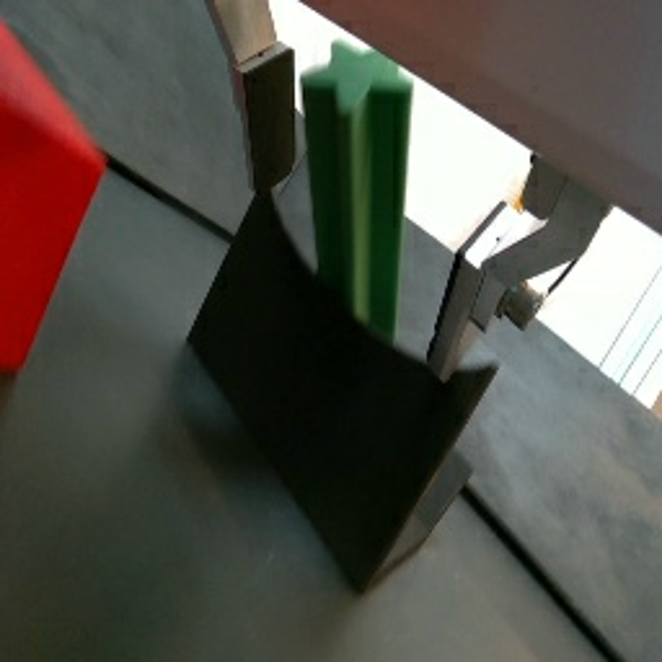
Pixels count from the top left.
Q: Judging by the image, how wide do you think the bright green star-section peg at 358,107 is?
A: 3.2 cm
